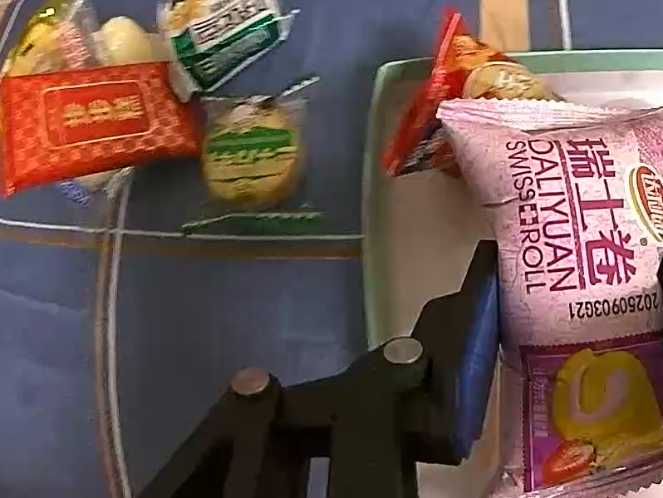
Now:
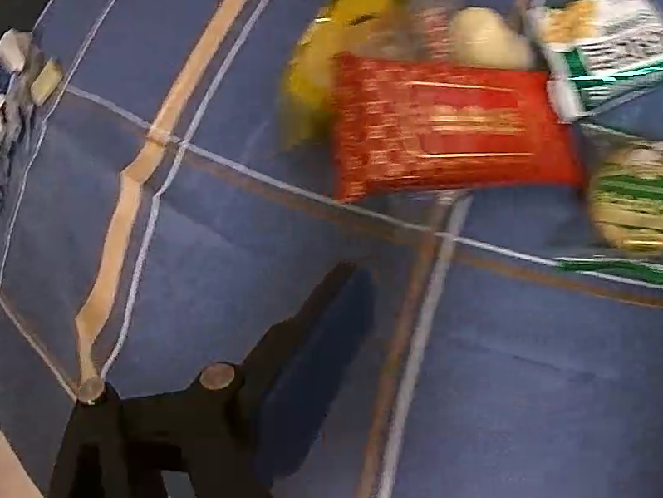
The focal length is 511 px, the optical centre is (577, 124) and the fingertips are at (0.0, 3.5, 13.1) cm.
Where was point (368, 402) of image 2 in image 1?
[92, 401]
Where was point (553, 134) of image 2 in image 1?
[171, 111]
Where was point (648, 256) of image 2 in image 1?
[254, 206]
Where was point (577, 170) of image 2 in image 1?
[194, 140]
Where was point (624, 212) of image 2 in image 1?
[225, 167]
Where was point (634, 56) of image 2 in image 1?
[234, 23]
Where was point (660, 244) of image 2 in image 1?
[256, 191]
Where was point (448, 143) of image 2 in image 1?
[75, 134]
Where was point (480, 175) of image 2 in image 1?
[107, 158]
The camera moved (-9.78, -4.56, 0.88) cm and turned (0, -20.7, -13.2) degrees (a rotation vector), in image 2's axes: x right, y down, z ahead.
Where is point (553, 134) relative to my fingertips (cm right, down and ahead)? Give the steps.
In image 1: (171, 111)
Lens distortion: too large to triangulate
Depth by eye ~ 23.3 cm
Right of the camera = (x - centre x) * depth / focal length = (553 - 577) * 23.3 / 511 = -1.1 cm
Down from the camera = (y - centre y) * depth / focal length = (134 - 124) * 23.3 / 511 = 0.5 cm
From the fingertips = (right, down, depth) - fingertips = (-1.1, 0.5, 23.3) - (0.0, 3.5, 13.1) = (-1.1, -3.0, 10.2) cm
Would the fingertips close on that exact spot? no
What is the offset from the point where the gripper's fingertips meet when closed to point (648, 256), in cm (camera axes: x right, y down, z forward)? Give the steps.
In image 1: (254, 206)
Lens distortion: too large to triangulate
Depth by eye ~ 21.4 cm
Right of the camera ~ 3.1 cm
Down from the camera ~ 5.7 cm
From the fingertips = (right, down, depth) - fingertips = (3.1, 5.7, 21.4) - (0.0, 3.5, 13.1) = (3.1, 2.2, 8.3) cm
Would the fingertips close on that exact spot? no
